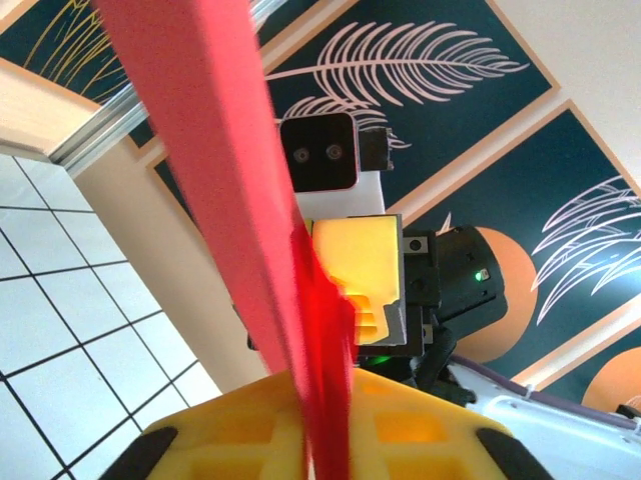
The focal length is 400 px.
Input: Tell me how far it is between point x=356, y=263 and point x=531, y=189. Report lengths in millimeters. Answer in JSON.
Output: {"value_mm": 620}
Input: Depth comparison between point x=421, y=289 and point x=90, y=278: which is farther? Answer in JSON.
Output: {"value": "point x=90, y=278"}
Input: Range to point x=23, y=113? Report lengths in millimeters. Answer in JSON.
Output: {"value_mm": 569}
